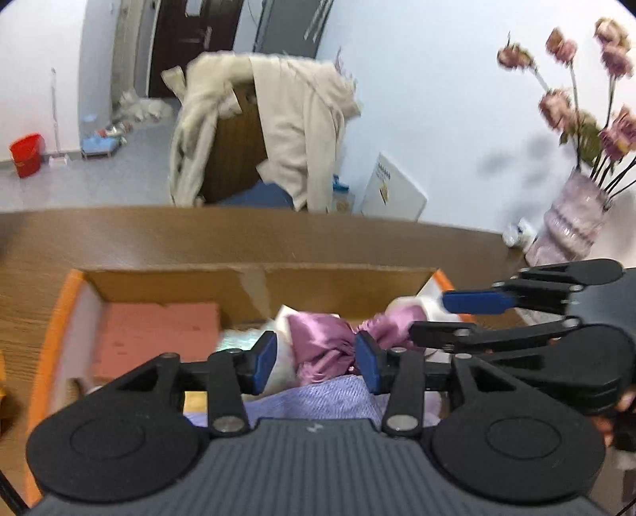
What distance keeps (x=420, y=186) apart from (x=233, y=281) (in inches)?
39.91

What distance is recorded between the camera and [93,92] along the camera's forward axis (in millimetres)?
1720

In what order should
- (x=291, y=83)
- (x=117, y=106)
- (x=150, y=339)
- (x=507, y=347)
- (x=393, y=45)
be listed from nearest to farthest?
(x=507, y=347), (x=150, y=339), (x=291, y=83), (x=393, y=45), (x=117, y=106)

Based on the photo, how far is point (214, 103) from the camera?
702mm

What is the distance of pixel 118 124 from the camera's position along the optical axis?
2328 millimetres

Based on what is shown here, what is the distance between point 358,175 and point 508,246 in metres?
1.105

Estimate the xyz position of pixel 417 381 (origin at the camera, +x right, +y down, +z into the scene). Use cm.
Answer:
(2.9, 3.4, 7.8)

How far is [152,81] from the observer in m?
3.143

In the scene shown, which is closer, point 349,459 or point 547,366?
point 349,459

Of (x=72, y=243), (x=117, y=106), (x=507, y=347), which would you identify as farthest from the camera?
(x=117, y=106)

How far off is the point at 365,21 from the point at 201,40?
9.735 feet

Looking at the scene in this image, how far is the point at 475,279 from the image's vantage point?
42.6cm

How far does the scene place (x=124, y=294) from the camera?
7.91 inches

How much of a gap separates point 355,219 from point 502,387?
1.332ft

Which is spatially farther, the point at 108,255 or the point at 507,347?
the point at 108,255

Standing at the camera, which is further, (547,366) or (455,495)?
(547,366)

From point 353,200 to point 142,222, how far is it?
4.335 feet

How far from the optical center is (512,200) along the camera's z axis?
67.6cm

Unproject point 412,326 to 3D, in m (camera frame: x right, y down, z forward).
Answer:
(0.062, 0.041, 0.186)

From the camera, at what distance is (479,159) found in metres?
0.781

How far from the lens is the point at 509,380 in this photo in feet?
0.234

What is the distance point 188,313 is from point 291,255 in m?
0.165

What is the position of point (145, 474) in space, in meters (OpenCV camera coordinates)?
(-0.032, 0.039, 0.038)
